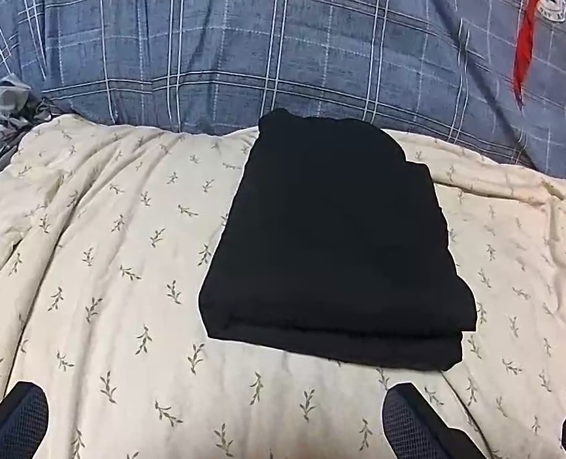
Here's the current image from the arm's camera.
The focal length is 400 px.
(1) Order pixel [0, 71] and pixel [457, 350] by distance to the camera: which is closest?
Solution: Pixel [457, 350].
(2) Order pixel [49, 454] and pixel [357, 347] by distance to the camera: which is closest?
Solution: Pixel [49, 454].
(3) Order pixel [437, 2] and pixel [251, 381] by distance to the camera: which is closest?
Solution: Pixel [251, 381].
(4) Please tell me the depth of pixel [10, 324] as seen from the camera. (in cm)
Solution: 29.7 centimetres.
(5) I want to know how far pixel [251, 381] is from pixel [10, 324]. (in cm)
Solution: 22.6 centimetres.
